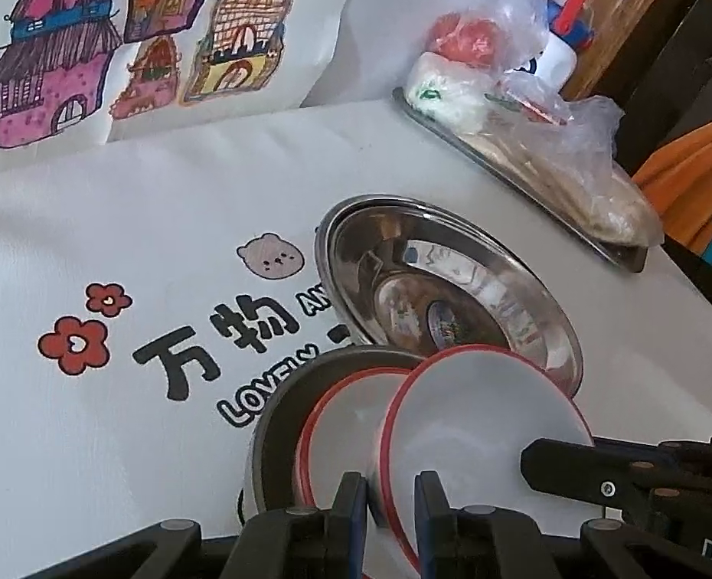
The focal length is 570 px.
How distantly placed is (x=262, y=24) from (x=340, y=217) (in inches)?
6.94

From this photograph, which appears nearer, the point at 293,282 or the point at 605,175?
the point at 293,282

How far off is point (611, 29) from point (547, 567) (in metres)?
0.721

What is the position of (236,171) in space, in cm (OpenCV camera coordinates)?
(-8.1, -8.1, 37.7)

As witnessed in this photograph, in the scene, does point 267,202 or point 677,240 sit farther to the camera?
point 677,240

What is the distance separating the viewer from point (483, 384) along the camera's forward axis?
18.4 centimetres

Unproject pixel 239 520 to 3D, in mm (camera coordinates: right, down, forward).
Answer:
(-47, 89, 207)

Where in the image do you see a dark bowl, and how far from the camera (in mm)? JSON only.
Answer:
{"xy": [310, 381], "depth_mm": 196}

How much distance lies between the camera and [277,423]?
0.586 ft

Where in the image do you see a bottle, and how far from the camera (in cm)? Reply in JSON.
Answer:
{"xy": [553, 61], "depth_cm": 59.4}

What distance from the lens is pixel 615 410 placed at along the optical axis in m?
0.365

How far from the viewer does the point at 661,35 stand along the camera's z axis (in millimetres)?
762

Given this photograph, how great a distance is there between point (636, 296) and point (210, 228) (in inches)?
15.95

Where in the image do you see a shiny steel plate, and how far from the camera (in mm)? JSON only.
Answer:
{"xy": [448, 289], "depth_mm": 361}

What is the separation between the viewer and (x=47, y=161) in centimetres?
30.4

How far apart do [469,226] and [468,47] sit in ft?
0.890

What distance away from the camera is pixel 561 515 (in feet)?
0.572

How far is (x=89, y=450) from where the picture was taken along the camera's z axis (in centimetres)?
20.0

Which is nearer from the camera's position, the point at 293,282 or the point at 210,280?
the point at 210,280

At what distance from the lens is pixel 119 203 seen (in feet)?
1.005
